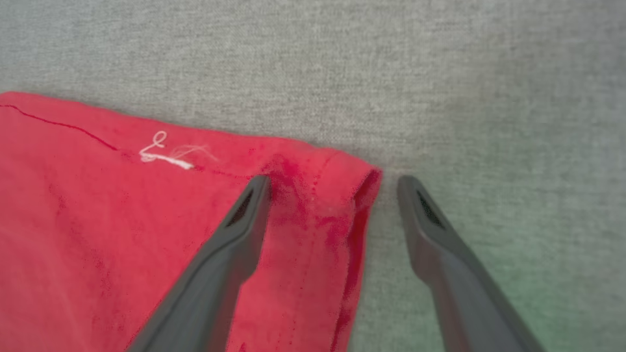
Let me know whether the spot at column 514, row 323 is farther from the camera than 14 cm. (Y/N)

N.

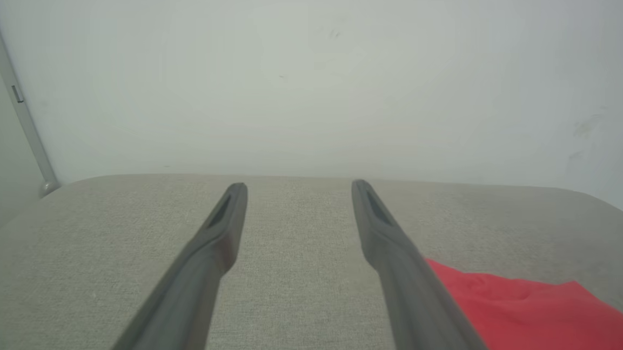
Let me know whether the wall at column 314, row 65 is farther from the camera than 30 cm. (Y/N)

Y.

